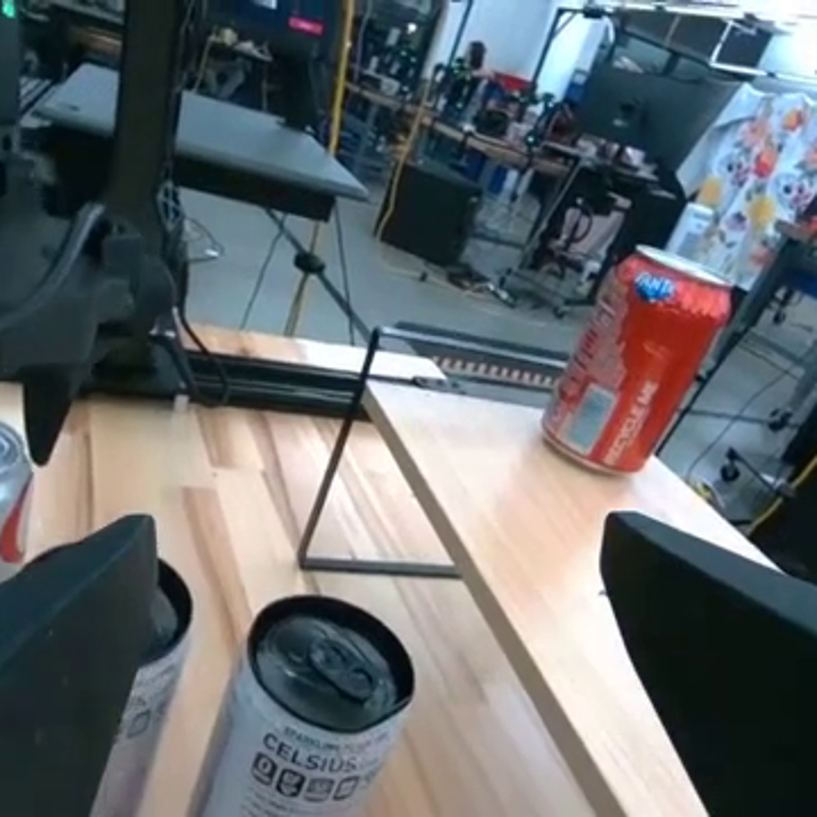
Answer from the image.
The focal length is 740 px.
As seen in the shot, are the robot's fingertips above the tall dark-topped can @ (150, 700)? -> Yes.
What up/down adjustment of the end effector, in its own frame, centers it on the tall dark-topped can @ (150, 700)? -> 0.102 m down.
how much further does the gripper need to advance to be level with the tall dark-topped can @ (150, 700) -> Roughly 0.080 m.
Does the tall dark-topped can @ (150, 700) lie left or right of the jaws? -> Left.
